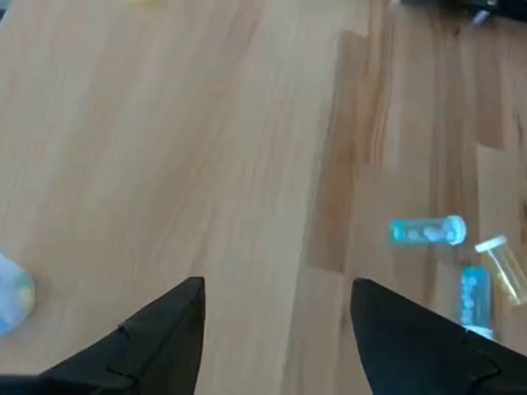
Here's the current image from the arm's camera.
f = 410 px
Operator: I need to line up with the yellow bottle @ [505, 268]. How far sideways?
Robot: right: 23.5 centimeters
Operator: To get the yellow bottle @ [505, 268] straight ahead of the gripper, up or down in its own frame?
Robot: down
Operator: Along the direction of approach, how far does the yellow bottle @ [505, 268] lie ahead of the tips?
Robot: 25.3 centimeters
